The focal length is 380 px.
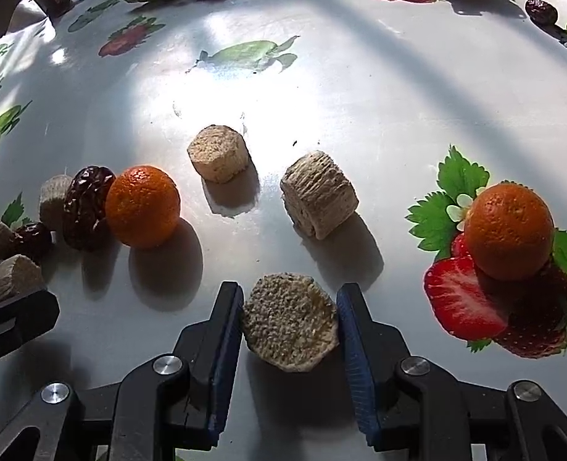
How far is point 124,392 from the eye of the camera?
7.1cm

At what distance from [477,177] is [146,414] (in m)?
0.147

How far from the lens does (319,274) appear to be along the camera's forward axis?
14.1 centimetres

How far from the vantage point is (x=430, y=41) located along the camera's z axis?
206 millimetres

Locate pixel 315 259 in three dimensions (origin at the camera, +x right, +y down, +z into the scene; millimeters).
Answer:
(12, 11, 144)

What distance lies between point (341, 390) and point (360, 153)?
103mm

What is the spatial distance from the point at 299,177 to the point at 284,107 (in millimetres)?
81

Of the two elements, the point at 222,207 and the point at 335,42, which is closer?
the point at 222,207

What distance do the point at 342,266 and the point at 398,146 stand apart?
6.4cm

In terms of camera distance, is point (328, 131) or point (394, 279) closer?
point (394, 279)

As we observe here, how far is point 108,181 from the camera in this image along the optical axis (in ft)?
0.571

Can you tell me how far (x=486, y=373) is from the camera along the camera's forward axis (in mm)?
105

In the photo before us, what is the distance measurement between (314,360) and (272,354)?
0.013 meters

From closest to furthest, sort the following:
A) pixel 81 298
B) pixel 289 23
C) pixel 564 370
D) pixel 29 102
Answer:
pixel 564 370, pixel 81 298, pixel 289 23, pixel 29 102

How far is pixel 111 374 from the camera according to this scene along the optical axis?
135mm

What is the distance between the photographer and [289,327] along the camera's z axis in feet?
0.358

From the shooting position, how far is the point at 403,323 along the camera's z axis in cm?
12.2

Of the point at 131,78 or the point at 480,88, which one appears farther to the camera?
the point at 131,78

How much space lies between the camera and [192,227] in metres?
0.167

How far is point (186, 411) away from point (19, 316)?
0.093 m

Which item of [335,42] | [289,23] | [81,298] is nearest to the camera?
[81,298]

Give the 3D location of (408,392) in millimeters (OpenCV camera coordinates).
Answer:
(27, 37, 76)

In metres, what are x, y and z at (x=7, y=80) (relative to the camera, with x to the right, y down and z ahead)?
(-0.372, -0.189, 0.378)
